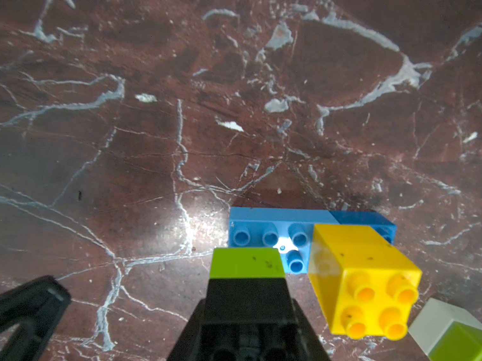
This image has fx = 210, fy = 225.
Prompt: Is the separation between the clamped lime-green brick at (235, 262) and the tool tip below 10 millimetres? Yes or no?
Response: no

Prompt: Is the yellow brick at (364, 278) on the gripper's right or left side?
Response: right

